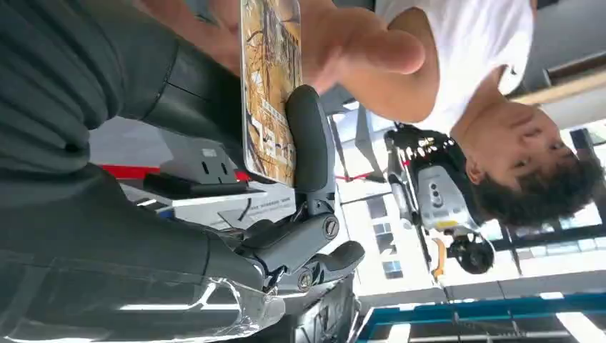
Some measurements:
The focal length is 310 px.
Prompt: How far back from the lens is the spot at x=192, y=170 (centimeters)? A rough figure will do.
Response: About 103 cm.

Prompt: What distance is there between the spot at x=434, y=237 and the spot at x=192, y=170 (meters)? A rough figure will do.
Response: About 1.35 m.

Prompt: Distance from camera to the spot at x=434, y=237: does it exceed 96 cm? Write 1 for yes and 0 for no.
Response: 1

